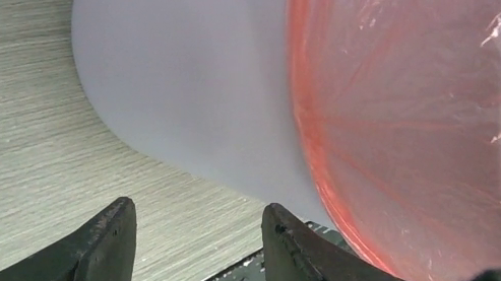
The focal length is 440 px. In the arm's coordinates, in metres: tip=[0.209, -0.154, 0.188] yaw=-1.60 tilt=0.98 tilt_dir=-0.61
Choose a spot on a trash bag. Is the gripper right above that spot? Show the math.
Trash bag: at (460, 9)
Going straight down, the gripper lands at: (29, 159)
Offset right in the picture ≈ 0.015 m
Offset up in the picture ≈ 0.055 m
Picture right, in the arm's axes = (cos(yaw), sin(yaw)) = (cos(-1.60), sin(-1.60)) = (-0.029, -1.000)
Picture up, in the arm's axes = (-sin(yaw), cos(yaw)) = (1.000, -0.029)
Move = offset right * picture right + offset up * picture up = 0.015 * (-0.029, -1.000) + 0.055 * (1.000, -0.029) = (0.055, -0.017) m
New position = tip + move = (0.209, -0.154) + (0.055, -0.017) = (0.264, -0.171) m
Length of the move = sqrt(0.055^2 + (-0.017)^2) = 0.058 m
Lined up (within 0.02 m)? 0.058 >= 0.02, so no
